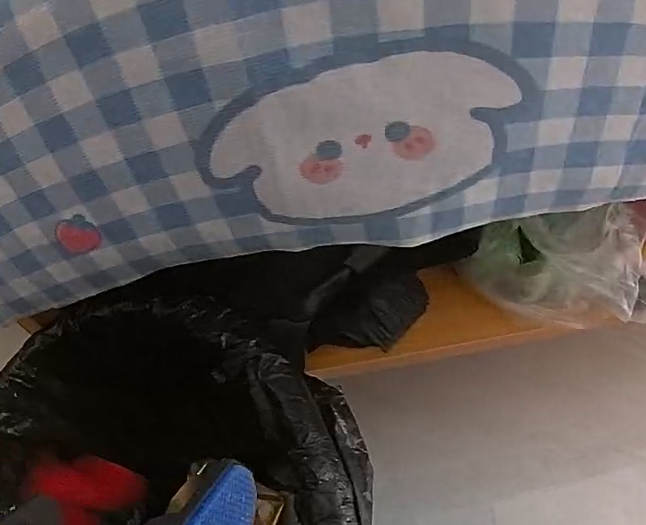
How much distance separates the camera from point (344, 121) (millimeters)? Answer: I'd estimate 181 mm.
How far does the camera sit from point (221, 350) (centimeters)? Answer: I'd say 26.3 cm.
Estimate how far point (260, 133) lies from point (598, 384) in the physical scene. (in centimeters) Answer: Roughly 43.6 cm in a straight line.
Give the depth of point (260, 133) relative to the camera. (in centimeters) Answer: Approximately 18.3 cm.
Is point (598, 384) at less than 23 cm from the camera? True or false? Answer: False
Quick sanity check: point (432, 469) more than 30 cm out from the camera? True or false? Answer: True
